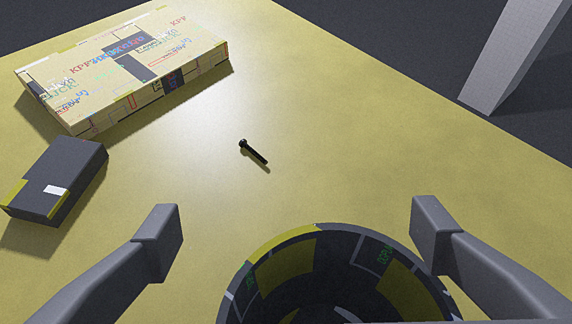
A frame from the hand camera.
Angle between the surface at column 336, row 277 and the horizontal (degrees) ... 75 degrees
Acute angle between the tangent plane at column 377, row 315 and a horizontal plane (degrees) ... 70 degrees
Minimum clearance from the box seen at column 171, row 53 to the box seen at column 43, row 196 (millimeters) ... 5mm
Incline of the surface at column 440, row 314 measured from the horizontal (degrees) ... 88 degrees
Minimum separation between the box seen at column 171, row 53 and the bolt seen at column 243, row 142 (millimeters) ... 95mm
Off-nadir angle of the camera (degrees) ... 39 degrees
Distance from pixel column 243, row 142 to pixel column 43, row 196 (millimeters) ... 144mm
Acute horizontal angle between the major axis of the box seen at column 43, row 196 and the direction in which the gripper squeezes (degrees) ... 76 degrees
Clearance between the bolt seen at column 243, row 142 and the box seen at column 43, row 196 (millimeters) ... 102mm
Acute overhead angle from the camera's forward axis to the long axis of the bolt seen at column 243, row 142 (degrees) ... 46 degrees
